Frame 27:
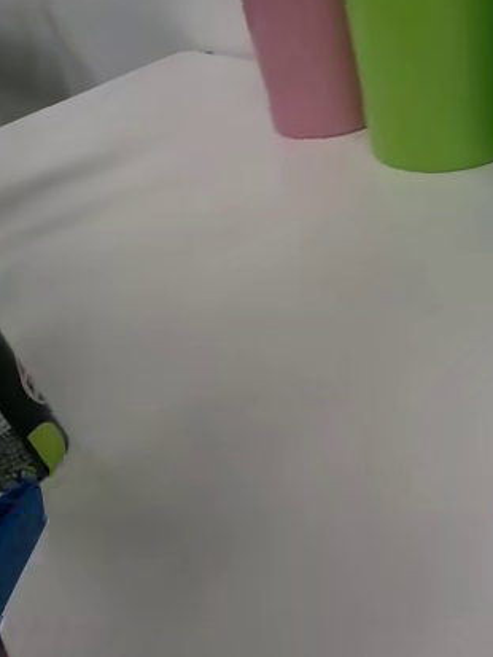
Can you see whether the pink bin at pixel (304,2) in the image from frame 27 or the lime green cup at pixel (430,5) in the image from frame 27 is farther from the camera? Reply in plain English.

The pink bin lies farther out.

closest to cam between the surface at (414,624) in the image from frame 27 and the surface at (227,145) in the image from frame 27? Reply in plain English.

It's the surface at (414,624) in the image from frame 27.

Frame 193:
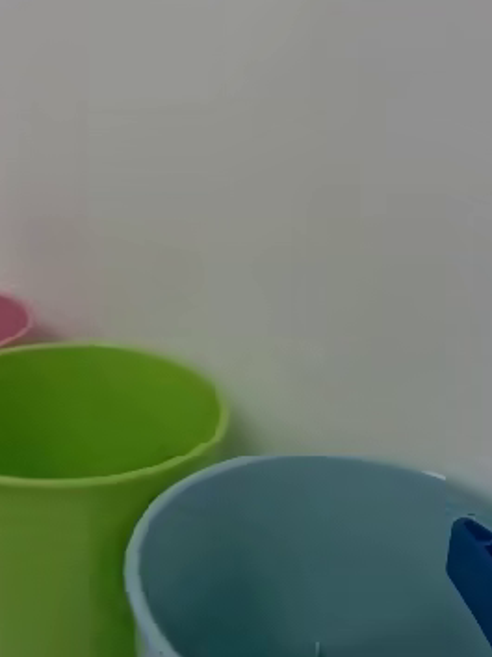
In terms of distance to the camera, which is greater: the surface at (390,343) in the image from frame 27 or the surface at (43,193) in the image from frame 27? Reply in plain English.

The surface at (43,193) in the image from frame 27 is further.

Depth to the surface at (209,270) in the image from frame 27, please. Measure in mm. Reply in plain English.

Roughly 509 millimeters from the viewpoint.

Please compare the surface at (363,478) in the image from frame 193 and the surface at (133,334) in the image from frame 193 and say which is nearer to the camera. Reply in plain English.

The surface at (363,478) in the image from frame 193, I think.

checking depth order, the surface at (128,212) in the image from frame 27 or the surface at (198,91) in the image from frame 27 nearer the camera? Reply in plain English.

It's the surface at (128,212) in the image from frame 27.

